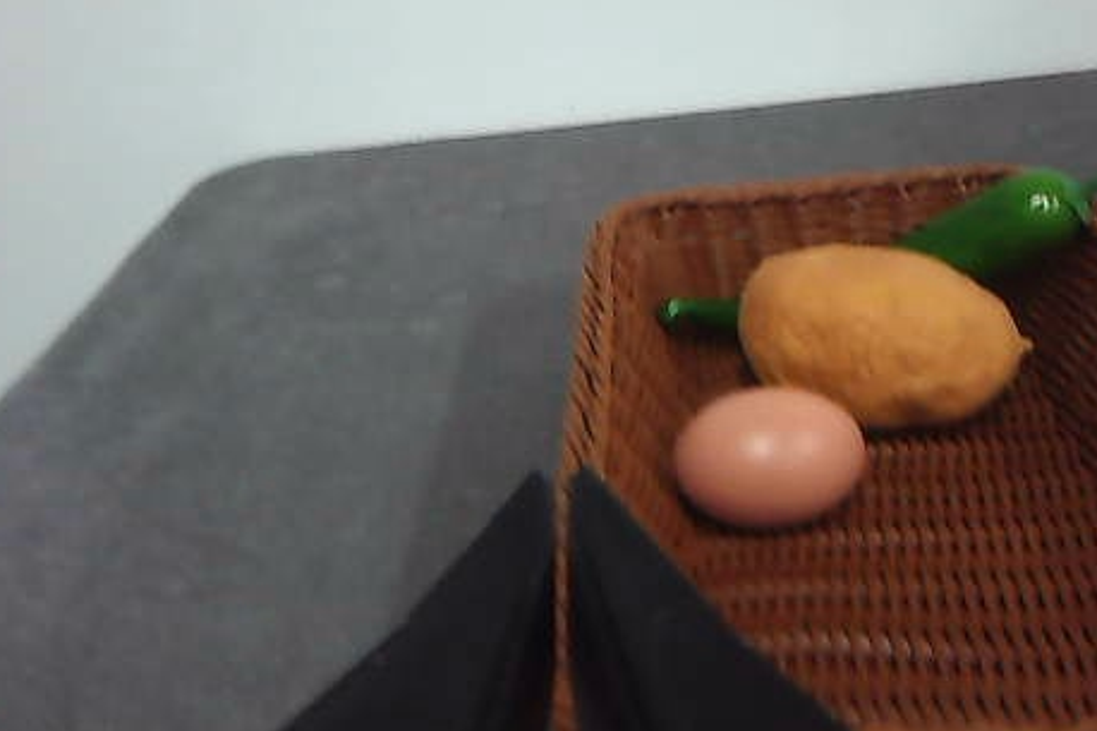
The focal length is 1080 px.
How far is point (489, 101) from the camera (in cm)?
74.2
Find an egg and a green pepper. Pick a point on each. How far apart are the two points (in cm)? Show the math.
Egg: at (770, 456), depth ~ 32.5 cm
Green pepper: at (1035, 209), depth ~ 39.5 cm
Gap across the image ~ 13.3 cm
Depth gap = 39.5 - 32.5 = 7.0 cm
Distance = sqrt(gap across the image**2 + depth gap**2) = sqrt(13.3**2 + 7.0**2) = 15.0 cm
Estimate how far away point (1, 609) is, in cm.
36.9
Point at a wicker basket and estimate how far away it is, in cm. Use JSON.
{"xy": [1052, 605], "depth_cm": 30.6}
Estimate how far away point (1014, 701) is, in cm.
27.9
